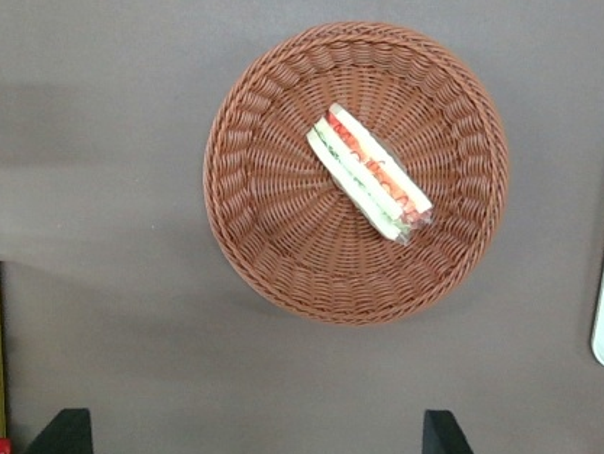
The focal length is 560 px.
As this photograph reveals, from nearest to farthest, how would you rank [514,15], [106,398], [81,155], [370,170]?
[370,170] → [514,15] → [81,155] → [106,398]

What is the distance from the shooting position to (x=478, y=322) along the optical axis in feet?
2.054

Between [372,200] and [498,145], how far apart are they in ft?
0.458

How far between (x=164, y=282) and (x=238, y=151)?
0.570ft

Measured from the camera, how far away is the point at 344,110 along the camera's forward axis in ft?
1.768

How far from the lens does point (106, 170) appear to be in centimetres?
60.0

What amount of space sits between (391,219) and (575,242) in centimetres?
25.4

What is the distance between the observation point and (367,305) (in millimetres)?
583

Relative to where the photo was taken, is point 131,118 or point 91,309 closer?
point 131,118

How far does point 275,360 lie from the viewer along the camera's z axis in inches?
25.21

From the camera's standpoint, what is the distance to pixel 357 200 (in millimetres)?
501

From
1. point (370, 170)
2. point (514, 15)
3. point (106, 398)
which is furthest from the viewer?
point (106, 398)

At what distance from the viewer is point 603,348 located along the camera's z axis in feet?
2.046

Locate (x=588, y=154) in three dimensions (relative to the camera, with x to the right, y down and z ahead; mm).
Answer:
(300, -76, 585)

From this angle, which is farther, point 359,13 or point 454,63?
point 359,13

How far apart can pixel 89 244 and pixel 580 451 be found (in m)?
0.617

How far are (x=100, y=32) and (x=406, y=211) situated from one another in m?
0.357

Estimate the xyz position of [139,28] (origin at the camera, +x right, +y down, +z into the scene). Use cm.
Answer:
(-16.4, -20.0, 56.9)

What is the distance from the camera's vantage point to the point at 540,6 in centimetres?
55.7

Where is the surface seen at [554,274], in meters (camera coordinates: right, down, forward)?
(0.277, 0.052, 0.613)

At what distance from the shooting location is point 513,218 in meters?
0.601

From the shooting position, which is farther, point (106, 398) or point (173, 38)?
point (106, 398)

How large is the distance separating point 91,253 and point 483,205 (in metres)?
0.418
